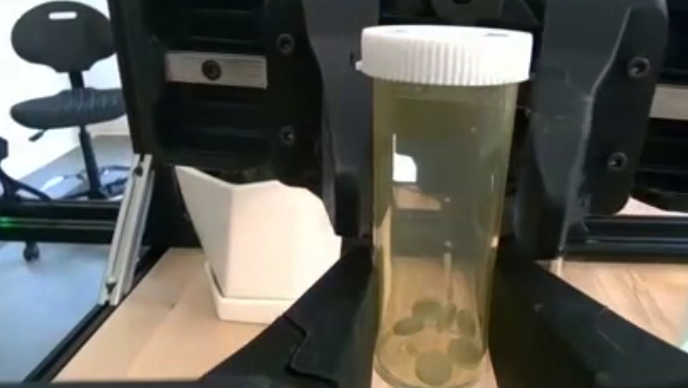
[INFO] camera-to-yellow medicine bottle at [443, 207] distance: 0.086 metres
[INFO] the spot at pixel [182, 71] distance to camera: 0.158 metres
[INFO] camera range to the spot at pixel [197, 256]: 0.597 metres
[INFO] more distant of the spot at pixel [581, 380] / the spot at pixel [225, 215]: the spot at pixel [225, 215]
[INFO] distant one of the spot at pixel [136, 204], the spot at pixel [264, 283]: the spot at pixel [136, 204]
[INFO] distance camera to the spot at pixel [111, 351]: 0.459 metres
